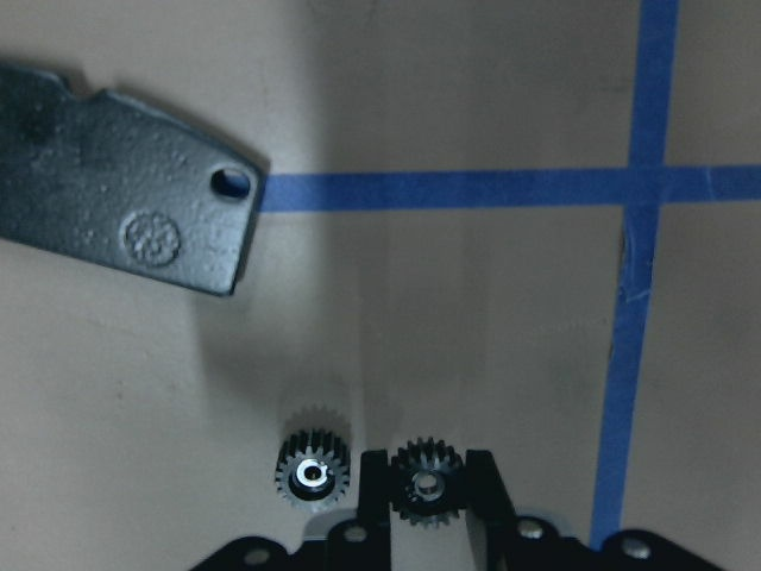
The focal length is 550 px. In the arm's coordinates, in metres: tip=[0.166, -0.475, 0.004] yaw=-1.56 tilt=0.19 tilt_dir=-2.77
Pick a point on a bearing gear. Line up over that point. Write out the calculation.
Bearing gear: at (313, 460)
Going straight down, the gripper lands at: (426, 484)
Error right in the picture ≈ -0.032 m
Error up in the picture ≈ 0.008 m
Picture right, in the arm's axes = (cos(yaw), sin(yaw)) = (cos(-1.56), sin(-1.56)) = (0.011, -1.000)
Picture up, in the arm's axes = (-sin(yaw), cos(yaw)) = (1.000, 0.011)
Move = error right * picture right + error up * picture up = -0.032 * (0.011, -1.000) + 0.008 * (1.000, 0.011) = (0.008, 0.032) m
Target = tip + move = (0.166, -0.475) + (0.008, 0.032) = (0.174, -0.443) m
Distance to move = sqrt(0.008^2 + 0.032^2) = 0.033 m
Lined up before moving (within 0.02 m)? 0.033 >= 0.02, so no
